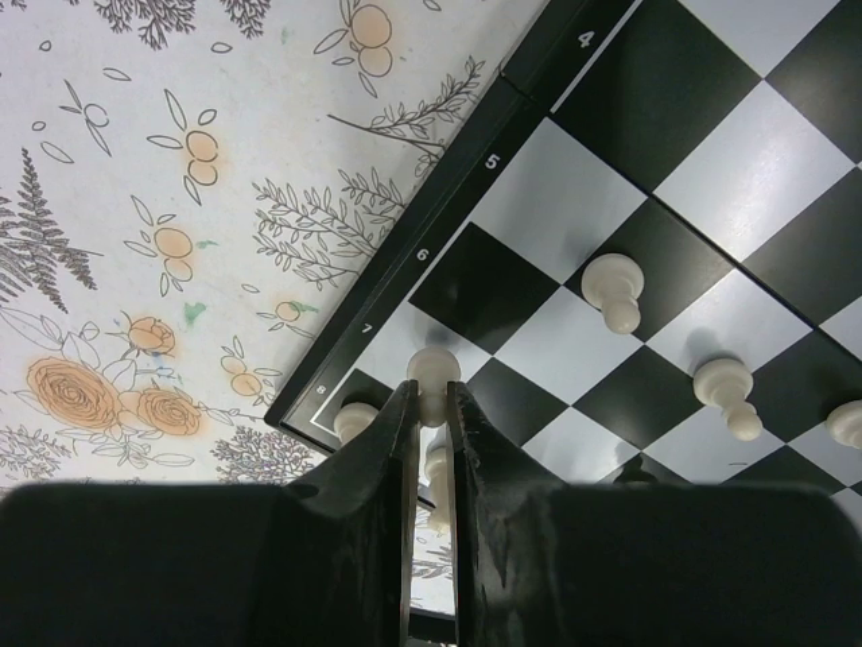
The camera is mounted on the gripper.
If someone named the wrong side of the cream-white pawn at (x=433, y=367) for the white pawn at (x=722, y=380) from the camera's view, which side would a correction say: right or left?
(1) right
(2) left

1

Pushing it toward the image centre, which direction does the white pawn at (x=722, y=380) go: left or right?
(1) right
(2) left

2

